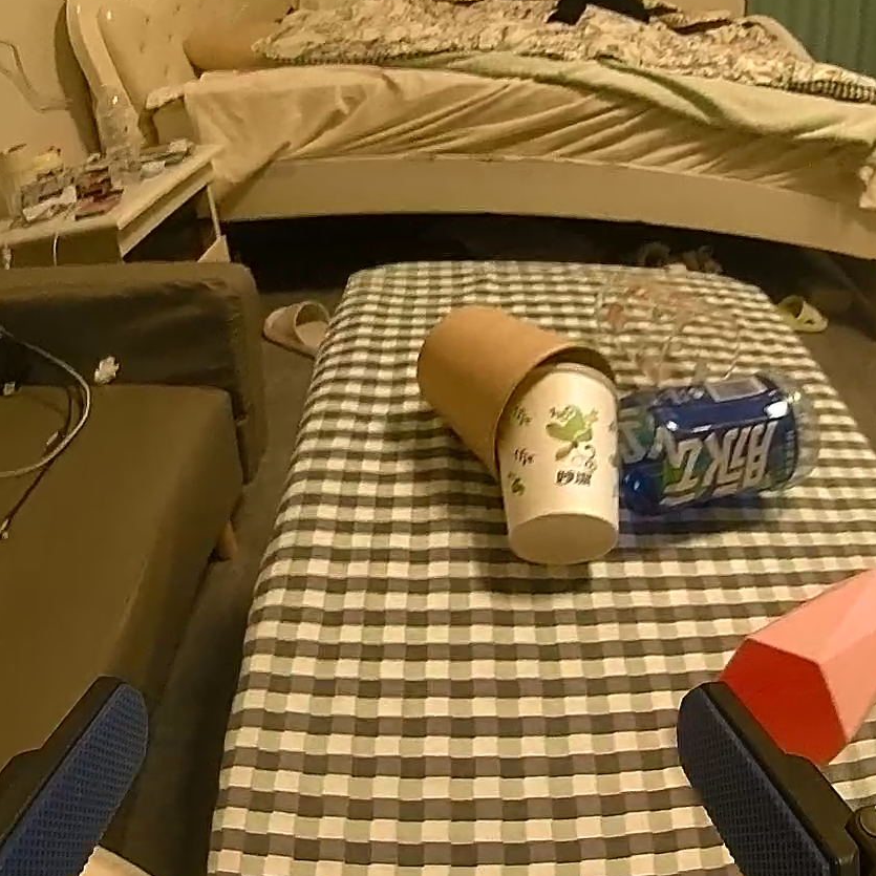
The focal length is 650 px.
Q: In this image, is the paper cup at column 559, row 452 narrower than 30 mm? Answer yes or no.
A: no
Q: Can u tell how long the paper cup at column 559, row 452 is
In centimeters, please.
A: 10.0 cm
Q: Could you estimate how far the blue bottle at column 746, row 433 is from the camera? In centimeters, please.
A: 30.1 cm
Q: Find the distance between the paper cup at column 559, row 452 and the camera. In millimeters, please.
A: 295 mm
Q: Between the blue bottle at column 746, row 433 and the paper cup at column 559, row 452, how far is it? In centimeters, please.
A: 10.5 cm
